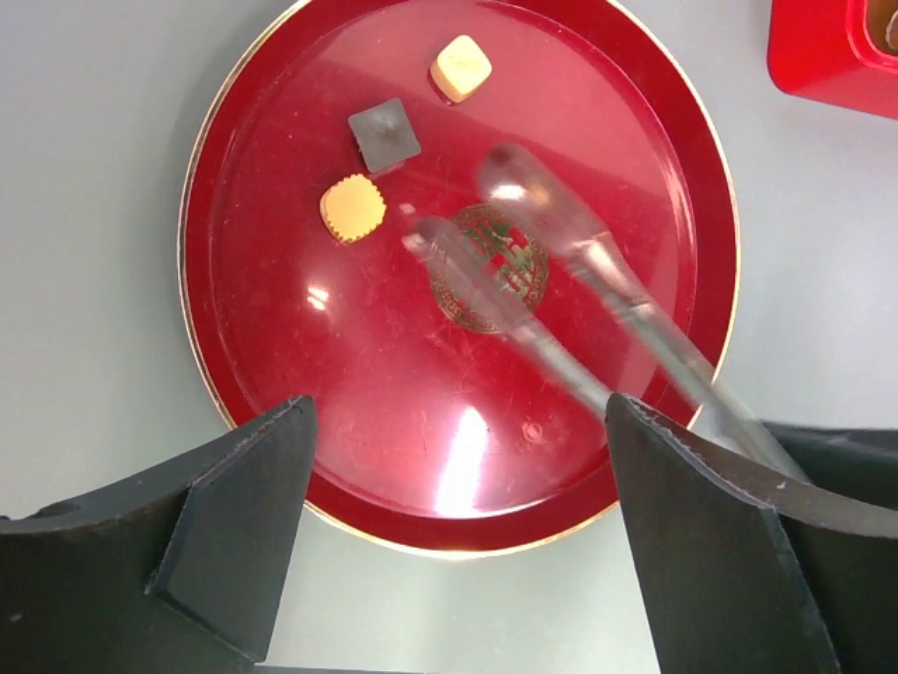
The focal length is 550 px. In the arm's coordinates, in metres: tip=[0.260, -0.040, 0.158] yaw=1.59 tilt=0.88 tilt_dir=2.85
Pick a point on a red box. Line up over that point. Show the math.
Red box: pixel (831, 55)
Spot straight below the gripper: (367, 362)
Error right in the image ≈ 0.265 m
Error up in the image ≈ 0.175 m
Image right, in the arm's axes = (cos(yaw), sin(yaw)) = (cos(1.59), sin(1.59)) = (-0.019, 1.000)
Image up, in the arm's axes = (-sin(yaw), cos(yaw)) = (-1.000, -0.019)
Move = error right · image right + error up · image up = 0.265 · (-0.019, 1.000) + 0.175 · (-1.000, -0.019) = (-0.180, 0.262) m
Target = tip + move = (0.260, -0.040) + (-0.180, 0.262) = (0.080, 0.222) m
Length of the move = √((-0.180)² + 0.262²) = 0.318 m
Already lined up (within 0.02 m)? 0.318 ≥ 0.02, so no
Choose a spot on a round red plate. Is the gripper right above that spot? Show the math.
Round red plate: pixel (451, 450)
Spot straight below the gripper: (367, 362)
Error right in the image ≈ 0.046 m
Error up in the image ≈ -0.050 m
Image right, in the arm's axes = (cos(yaw), sin(yaw)) = (cos(1.59), sin(1.59)) = (-0.019, 1.000)
Image up, in the arm's axes = (-sin(yaw), cos(yaw)) = (-1.000, -0.019)
Move = error right · image right + error up · image up = 0.046 · (-0.019, 1.000) + (-0.050) · (-1.000, -0.019) = (0.049, 0.047) m
Target = tip + move = (0.260, -0.040) + (0.049, 0.047) = (0.309, 0.007) m
Length of the move = √(0.049² + 0.047²) = 0.068 m
Lined up (within 0.02 m)? 0.068 ≥ 0.02, so no
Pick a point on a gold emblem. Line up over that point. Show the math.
Gold emblem: pixel (519, 260)
Spot straight below the gripper: (367, 362)
Error right in the image ≈ 0.084 m
Error up in the image ≈ 0.054 m
Image right, in the arm's axes = (cos(yaw), sin(yaw)) = (cos(1.59), sin(1.59)) = (-0.019, 1.000)
Image up, in the arm's axes = (-sin(yaw), cos(yaw)) = (-1.000, -0.019)
Move = error right · image right + error up · image up = 0.084 · (-0.019, 1.000) + 0.054 · (-1.000, -0.019) = (-0.056, 0.083) m
Target = tip + move = (0.260, -0.040) + (-0.056, 0.083) = (0.204, 0.043) m
Length of the move = √((-0.056)² + 0.083²) = 0.100 m
Already lined up (within 0.02 m)? 0.100 ≥ 0.02, so no
